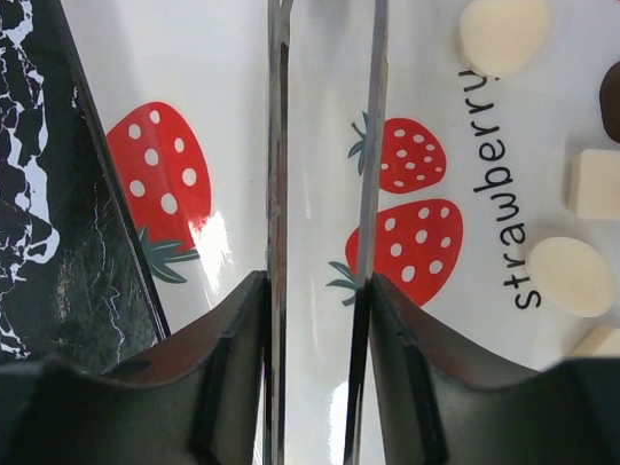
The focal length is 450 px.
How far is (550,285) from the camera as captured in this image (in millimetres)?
179

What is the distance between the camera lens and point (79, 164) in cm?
21.3

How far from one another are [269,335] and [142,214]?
0.308 feet

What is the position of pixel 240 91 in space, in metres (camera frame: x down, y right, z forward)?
(-0.062, -0.030, 0.195)

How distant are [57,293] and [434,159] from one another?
0.629 ft

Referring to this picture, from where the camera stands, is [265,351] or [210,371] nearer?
[210,371]

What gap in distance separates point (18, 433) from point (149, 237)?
0.177 m

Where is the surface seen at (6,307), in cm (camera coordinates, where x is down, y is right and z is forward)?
(3.8, -15.3, 22.9)

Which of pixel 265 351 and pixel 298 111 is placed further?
pixel 298 111

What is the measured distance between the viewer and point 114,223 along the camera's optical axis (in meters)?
0.216

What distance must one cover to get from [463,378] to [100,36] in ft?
0.655

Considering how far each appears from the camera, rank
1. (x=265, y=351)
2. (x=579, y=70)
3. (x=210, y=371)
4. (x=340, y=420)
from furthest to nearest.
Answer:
(x=340, y=420) → (x=579, y=70) → (x=265, y=351) → (x=210, y=371)

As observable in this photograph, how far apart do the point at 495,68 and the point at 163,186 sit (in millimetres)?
152

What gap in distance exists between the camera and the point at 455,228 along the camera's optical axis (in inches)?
7.66

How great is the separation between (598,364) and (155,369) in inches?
2.42

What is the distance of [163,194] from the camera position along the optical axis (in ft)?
0.668

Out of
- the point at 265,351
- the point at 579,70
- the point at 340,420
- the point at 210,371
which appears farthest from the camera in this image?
the point at 340,420

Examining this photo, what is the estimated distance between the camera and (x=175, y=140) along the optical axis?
20.1 cm

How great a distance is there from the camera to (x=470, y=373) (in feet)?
0.217

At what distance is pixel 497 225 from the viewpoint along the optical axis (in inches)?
7.56

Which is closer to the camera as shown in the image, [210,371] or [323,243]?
[210,371]

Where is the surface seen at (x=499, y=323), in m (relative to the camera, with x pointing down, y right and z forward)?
(0.041, 0.084, 0.198)

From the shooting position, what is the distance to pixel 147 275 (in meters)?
0.202
